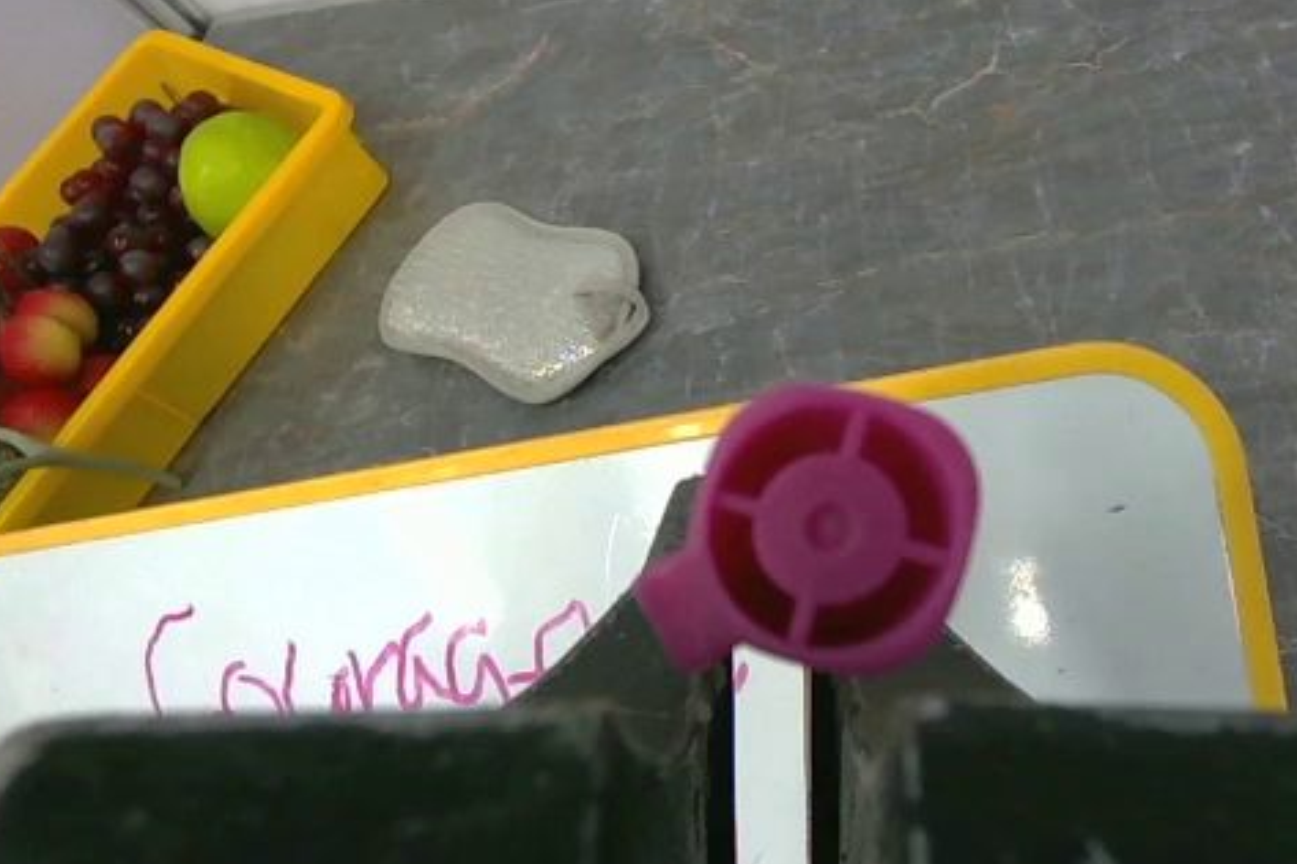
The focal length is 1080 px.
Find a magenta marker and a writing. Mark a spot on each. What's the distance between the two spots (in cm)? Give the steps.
Magenta marker: pixel (823, 558), depth ≈ 6.6 cm
Writing: pixel (407, 676), depth ≈ 25.7 cm
Difference in the image plane ≈ 11.1 cm
Depth difference = 25.7 - 6.6 = 19.1 cm
Distance = √(difference in the image plane² + depth difference²) = √(11.1² + 19.1²) = 22.1 cm
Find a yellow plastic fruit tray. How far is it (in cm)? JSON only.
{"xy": [212, 325], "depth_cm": 56.0}
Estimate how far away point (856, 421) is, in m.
0.065
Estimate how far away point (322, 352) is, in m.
0.575
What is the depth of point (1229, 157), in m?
0.428
